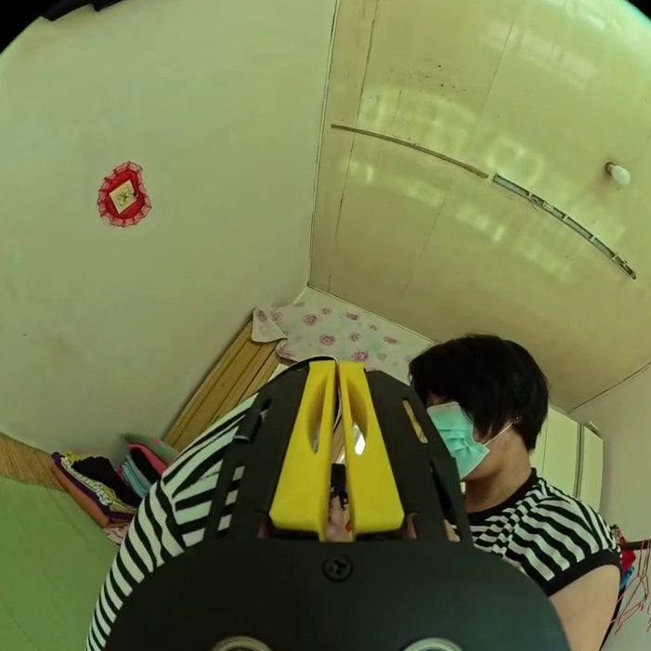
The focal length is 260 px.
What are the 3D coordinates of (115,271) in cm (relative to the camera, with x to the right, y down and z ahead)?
(-107.5, -32.0, 109.5)

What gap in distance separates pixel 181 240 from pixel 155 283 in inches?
11.86

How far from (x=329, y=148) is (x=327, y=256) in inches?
47.87

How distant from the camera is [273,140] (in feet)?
5.459

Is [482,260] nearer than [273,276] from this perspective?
Yes

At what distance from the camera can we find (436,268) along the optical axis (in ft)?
8.055

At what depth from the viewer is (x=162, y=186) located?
1.122 m

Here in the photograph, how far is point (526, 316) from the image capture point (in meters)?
2.185

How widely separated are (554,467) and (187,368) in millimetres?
3761

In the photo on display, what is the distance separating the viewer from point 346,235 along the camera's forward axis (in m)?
2.723

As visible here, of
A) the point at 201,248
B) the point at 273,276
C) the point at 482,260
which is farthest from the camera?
the point at 273,276

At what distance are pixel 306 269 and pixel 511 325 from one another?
246.1cm

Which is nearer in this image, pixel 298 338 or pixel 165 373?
pixel 165 373

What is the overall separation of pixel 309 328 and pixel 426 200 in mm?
1598

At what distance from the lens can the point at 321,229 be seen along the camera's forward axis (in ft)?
9.255

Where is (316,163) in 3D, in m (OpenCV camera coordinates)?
(-0.099, -1.553, 2.281)

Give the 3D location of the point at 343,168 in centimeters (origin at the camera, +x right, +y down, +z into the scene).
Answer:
(15.0, -148.4, 225.2)

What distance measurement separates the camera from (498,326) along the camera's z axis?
2.447 metres

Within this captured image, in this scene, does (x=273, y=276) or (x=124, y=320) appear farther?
(x=273, y=276)

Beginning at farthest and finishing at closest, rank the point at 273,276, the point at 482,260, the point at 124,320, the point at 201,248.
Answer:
1. the point at 273,276
2. the point at 482,260
3. the point at 201,248
4. the point at 124,320

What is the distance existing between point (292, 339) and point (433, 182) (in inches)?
74.01

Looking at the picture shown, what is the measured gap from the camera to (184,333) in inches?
71.04

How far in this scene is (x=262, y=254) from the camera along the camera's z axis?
90.37 inches
